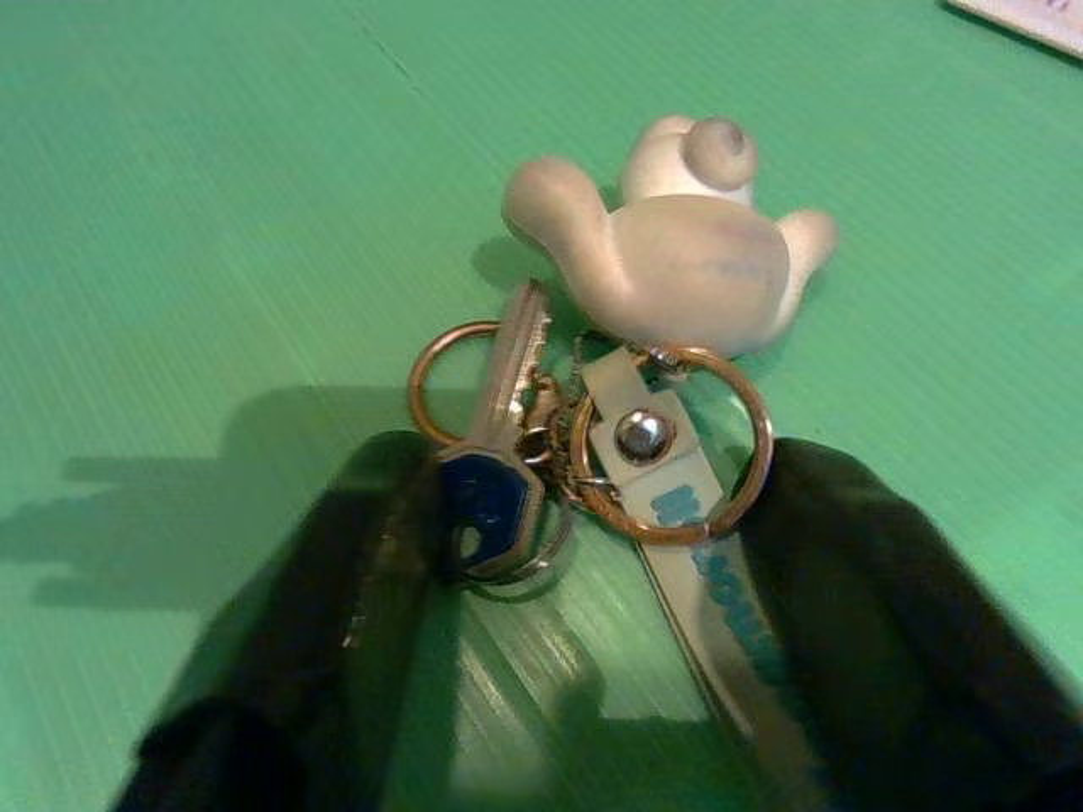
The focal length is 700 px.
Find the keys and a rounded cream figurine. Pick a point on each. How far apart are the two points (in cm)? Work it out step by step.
Keys: pixel (510, 457), depth ≈ 9.9 cm
Rounded cream figurine: pixel (677, 239), depth ≈ 9.3 cm
Offset across the image ≈ 3.8 cm
Depth offset = 9.9 - 9.3 = 0.6 cm
Straight-line distance = √(offset across the image² + depth offset²) = √(3.8² + 0.6²) = 3.8 cm
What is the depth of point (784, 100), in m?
0.14
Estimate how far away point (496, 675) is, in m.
0.10
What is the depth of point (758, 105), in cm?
13.6
